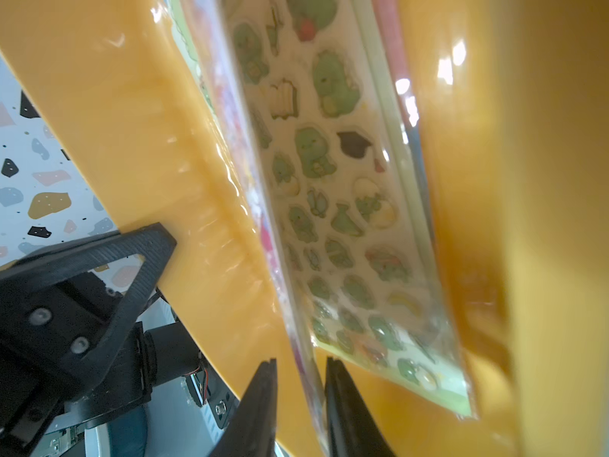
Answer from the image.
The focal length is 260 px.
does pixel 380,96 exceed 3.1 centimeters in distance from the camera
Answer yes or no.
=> Yes
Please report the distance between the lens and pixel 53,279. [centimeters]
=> 10.9 centimeters
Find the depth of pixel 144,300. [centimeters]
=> 12.6 centimeters
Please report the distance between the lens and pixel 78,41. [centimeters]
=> 10.6 centimeters
